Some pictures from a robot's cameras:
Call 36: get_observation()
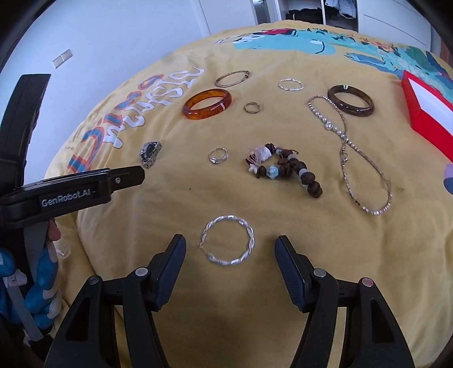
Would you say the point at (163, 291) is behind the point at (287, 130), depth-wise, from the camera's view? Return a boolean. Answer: false
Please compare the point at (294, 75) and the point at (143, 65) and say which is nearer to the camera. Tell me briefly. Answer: Closer: the point at (294, 75)
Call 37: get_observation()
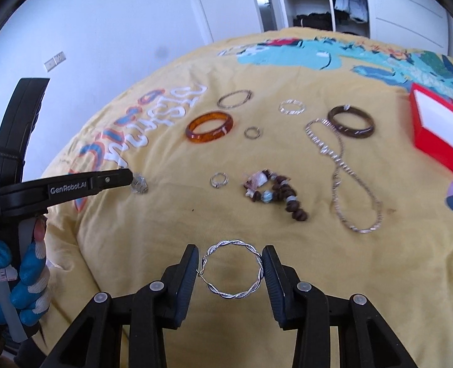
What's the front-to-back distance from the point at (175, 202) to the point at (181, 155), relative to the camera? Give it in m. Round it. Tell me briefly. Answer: Looks like 0.06 m.
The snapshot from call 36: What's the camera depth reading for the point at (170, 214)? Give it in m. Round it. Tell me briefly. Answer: 0.14 m.
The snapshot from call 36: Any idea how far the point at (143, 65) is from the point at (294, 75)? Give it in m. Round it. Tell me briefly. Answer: Estimated: 1.69 m.
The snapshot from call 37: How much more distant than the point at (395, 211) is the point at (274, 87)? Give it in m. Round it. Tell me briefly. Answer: Roughly 0.20 m.
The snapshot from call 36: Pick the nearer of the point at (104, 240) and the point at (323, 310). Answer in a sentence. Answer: The nearer one is the point at (323, 310).
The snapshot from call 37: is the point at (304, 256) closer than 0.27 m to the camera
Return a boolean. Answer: true
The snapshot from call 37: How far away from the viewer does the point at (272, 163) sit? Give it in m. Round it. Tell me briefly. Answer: About 0.21 m from the camera.
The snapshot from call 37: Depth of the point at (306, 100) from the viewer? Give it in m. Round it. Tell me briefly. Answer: 0.28 m, roughly.
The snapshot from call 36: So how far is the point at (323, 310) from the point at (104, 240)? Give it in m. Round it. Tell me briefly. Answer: About 0.19 m, straight-line.
